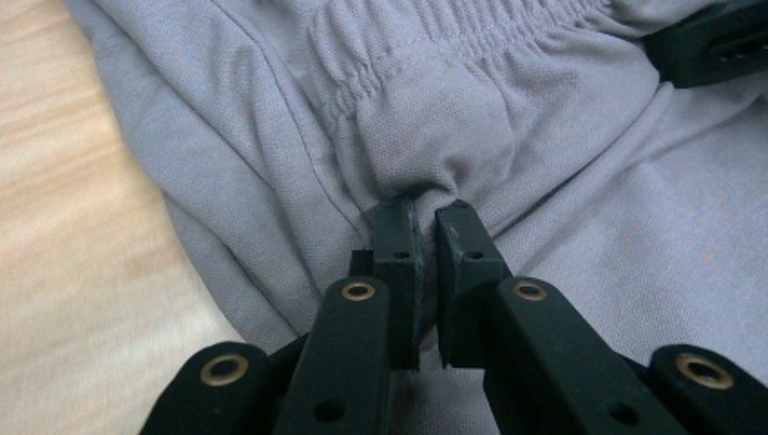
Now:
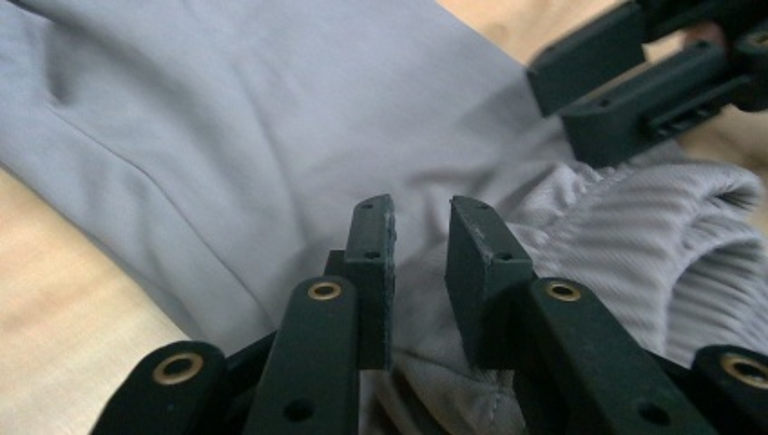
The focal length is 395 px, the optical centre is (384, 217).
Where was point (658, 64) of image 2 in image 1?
moved
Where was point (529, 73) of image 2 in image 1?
moved
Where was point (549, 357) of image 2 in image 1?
on the gripper
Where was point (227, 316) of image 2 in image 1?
hidden
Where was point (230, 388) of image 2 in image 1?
on the gripper
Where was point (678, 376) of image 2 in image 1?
on the gripper
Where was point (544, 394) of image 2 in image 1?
on the gripper
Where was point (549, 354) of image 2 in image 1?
on the gripper
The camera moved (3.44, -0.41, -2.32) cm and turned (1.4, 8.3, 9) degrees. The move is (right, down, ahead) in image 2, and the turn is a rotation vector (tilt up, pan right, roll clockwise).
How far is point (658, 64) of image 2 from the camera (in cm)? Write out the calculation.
Same point in image 1: it moved, so can't triangulate
Depth by eye ≈ 11.2 cm
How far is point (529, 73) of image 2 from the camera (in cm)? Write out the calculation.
Same point in image 1: it moved, so can't triangulate
Depth by eye ≈ 14.3 cm
